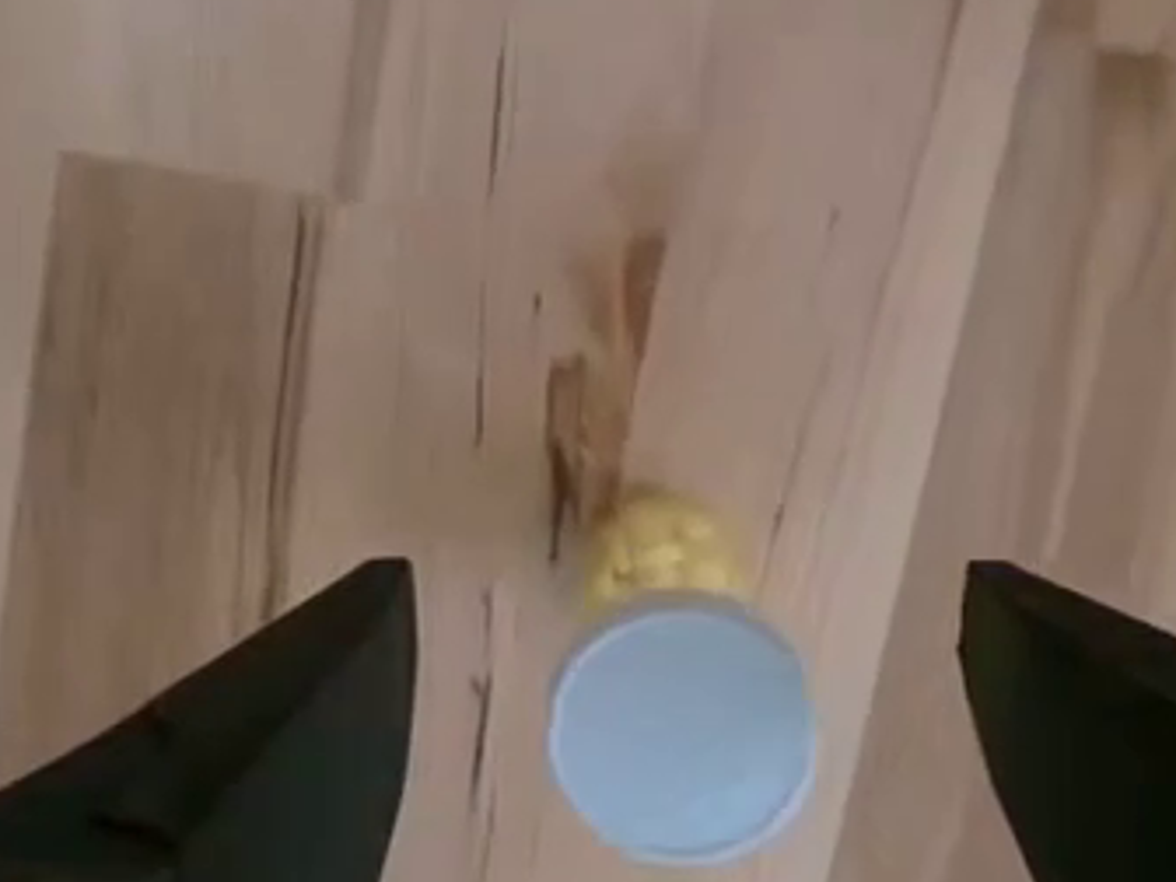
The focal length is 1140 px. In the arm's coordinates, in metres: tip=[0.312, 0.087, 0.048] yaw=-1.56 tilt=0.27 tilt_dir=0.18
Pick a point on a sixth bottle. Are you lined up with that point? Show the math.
Sixth bottle: at (680, 729)
Going straight down, the gripper lands at: (704, 606)
Error right in the picture ≈ -0.002 m
Error up in the picture ≈ -0.012 m
Picture right, in the arm's axes = (cos(yaw), sin(yaw)) = (cos(-1.56), sin(-1.56)) = (0.011, -1.000)
Picture up, in the arm's axes = (-sin(yaw), cos(yaw)) = (1.000, 0.011)
Move = error right * picture right + error up * picture up = -0.002 * (0.011, -1.000) + (-0.012) * (1.000, 0.011) = (-0.012, 0.002) m
Target = tip + move = (0.312, 0.087) + (-0.012, 0.002) = (0.300, 0.089) m
Distance to move = sqrt((-0.012)^2 + 0.002^2) = 0.012 m
Lined up (within 0.02 m)? 0.012 < 0.02, so yes
